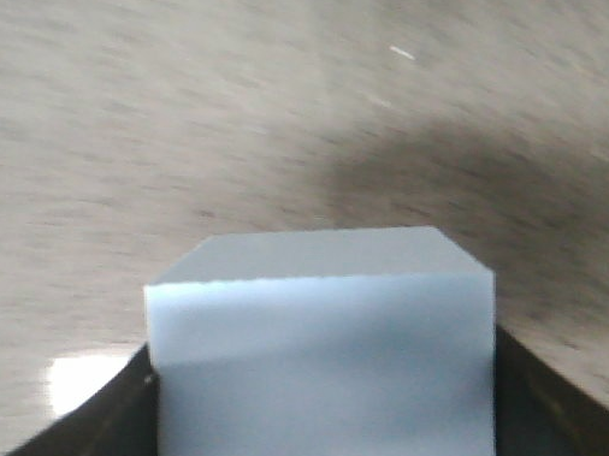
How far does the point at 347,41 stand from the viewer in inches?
8.47

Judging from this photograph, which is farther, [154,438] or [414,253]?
[414,253]

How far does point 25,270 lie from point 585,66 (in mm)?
218

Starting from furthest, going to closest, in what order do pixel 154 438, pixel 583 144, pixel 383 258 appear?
1. pixel 583 144
2. pixel 383 258
3. pixel 154 438

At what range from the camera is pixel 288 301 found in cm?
10.3

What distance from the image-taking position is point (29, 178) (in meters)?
0.23

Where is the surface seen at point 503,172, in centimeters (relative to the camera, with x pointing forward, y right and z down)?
(21.3, 7.2, -2.0)

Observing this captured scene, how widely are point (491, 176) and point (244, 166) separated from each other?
9.0cm

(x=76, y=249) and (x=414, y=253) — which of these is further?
(x=76, y=249)

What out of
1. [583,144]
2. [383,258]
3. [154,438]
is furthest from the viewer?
[583,144]

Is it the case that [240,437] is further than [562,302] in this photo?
No

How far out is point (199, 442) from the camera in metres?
0.11

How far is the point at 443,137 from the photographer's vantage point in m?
0.21

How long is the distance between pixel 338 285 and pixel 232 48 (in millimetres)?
142

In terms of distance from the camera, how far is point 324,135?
217mm

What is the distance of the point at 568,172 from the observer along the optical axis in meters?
0.21

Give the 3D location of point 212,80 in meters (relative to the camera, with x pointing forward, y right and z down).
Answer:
(0.219, -0.034, -0.055)

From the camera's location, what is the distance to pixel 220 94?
219 millimetres

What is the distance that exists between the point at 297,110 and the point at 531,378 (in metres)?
0.15

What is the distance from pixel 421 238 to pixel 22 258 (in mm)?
160

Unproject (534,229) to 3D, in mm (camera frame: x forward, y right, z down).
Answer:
(213, 83, 0)

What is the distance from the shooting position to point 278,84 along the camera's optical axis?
218 millimetres
